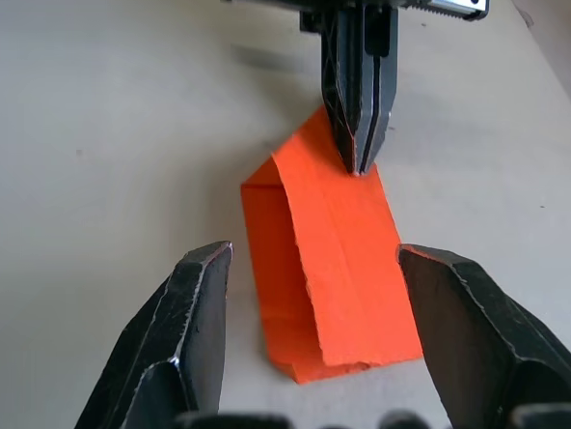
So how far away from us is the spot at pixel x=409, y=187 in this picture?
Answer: Around 190 millimeters.
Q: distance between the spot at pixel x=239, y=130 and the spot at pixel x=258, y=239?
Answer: Around 55 millimeters.
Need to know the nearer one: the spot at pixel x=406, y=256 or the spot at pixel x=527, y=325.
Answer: The spot at pixel x=527, y=325.
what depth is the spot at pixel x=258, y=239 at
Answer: Around 152 millimeters.
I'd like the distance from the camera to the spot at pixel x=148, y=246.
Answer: Around 139 millimeters.
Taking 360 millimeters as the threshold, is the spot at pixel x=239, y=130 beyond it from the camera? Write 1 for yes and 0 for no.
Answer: 0
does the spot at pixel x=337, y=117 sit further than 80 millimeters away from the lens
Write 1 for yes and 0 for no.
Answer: 1
